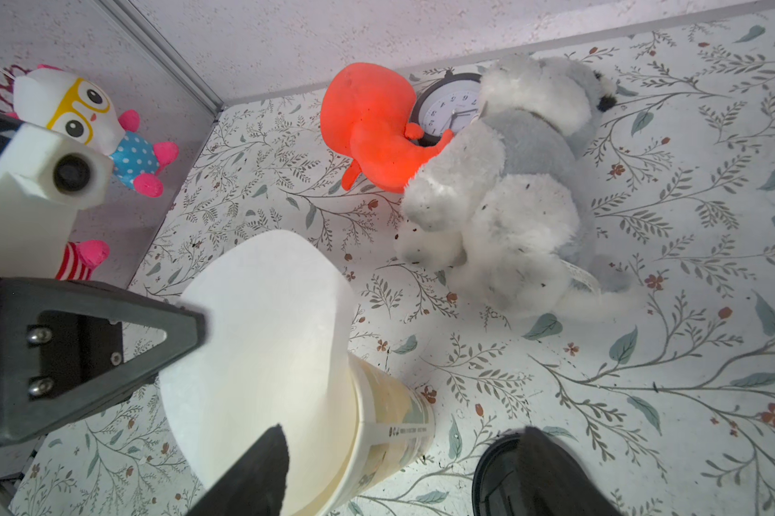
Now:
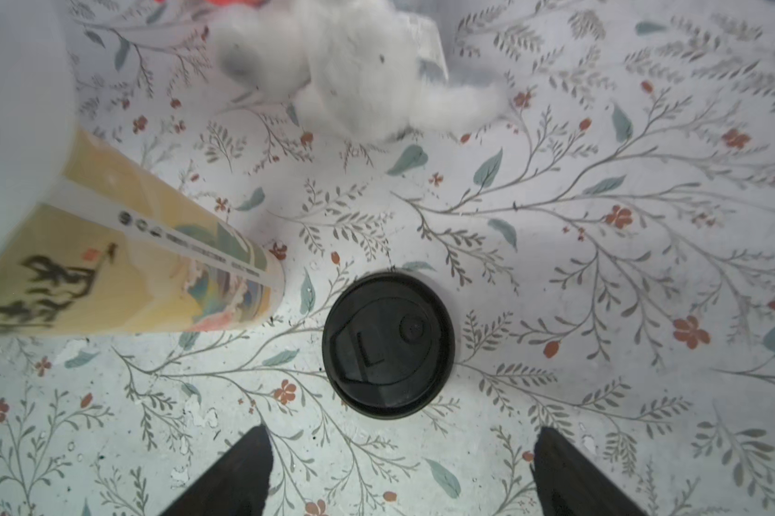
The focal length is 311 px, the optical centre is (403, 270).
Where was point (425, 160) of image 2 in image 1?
[560, 329]
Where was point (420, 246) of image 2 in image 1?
[559, 412]
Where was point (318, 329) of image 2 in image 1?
[465, 476]
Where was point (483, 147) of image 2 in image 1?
[618, 324]
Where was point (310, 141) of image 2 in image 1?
[455, 300]
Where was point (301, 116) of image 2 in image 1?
[452, 284]
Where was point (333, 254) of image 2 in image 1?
[477, 405]
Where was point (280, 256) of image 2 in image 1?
[431, 400]
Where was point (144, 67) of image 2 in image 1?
[325, 227]
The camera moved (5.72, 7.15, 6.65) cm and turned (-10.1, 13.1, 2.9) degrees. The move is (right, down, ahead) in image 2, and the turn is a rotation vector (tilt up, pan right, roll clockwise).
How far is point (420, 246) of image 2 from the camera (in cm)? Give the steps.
Match in image 1: (559, 412)
Lens distortion: small, but non-square pixels can throw off triangulation
Depth by eye: about 22.6 cm
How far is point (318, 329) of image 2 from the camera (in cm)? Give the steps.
Match in image 1: (465, 476)
Lens distortion: small, but non-square pixels can throw off triangulation
Depth by eye: about 22.6 cm
